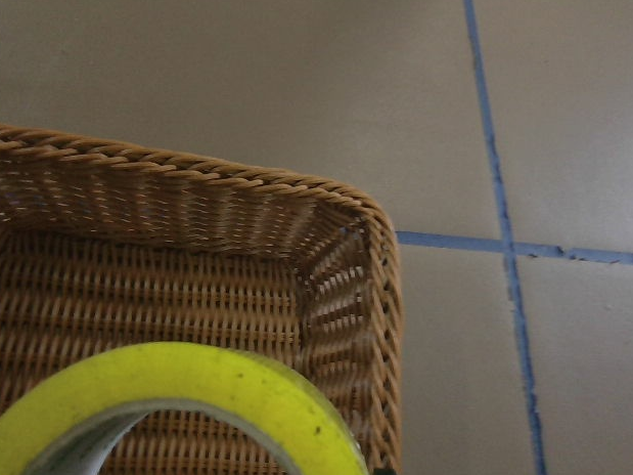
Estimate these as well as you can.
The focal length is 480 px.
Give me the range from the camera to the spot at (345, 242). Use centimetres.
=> about 26.6 centimetres
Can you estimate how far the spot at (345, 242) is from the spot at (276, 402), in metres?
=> about 0.162 metres
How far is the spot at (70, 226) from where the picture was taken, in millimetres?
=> about 265 millimetres
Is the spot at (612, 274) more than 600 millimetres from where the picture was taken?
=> no
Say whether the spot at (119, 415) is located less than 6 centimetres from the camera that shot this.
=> no
